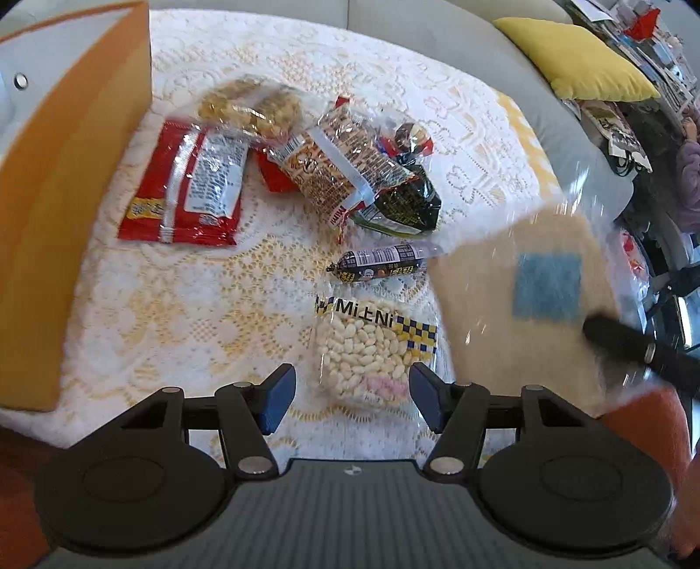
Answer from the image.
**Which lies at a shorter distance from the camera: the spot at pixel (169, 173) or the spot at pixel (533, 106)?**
The spot at pixel (169, 173)

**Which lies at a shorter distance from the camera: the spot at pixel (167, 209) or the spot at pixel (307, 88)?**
The spot at pixel (167, 209)

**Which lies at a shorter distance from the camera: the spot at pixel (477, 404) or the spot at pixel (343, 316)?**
The spot at pixel (477, 404)

